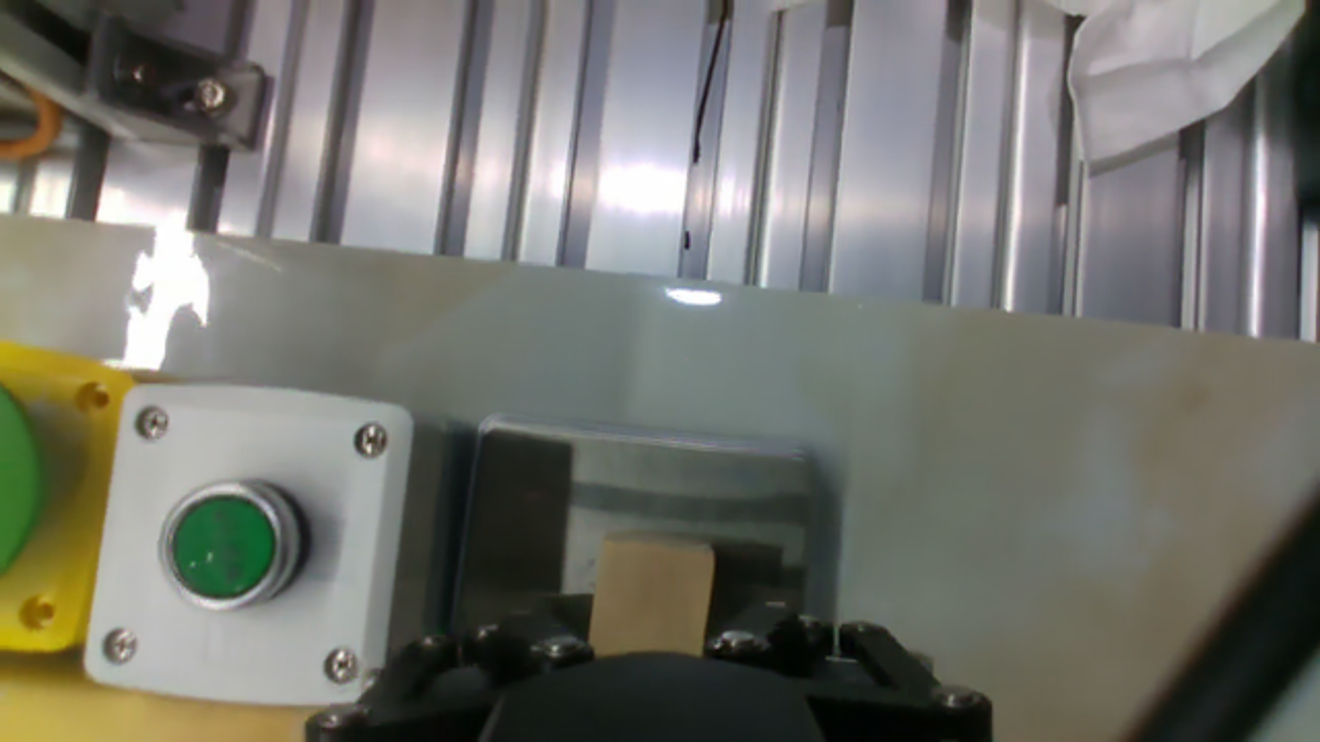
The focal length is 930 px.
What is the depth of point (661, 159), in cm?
30.8
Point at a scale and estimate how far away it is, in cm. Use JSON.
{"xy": [642, 479], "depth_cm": 27.9}
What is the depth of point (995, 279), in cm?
30.3
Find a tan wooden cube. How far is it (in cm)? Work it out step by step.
Position in the image: (654, 590)
Endpoints: (595, 593), (710, 606)
Apparent span = √((710 - 595)² + (606 - 593)²) = 116 px
Actual span ≈ 3.0 cm
Depth = focal length × actual span / apparent span = 930 × 3.0 / 116 = 24.1 cm
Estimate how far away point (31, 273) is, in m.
0.30
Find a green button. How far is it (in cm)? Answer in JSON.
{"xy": [244, 541], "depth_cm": 20.5}
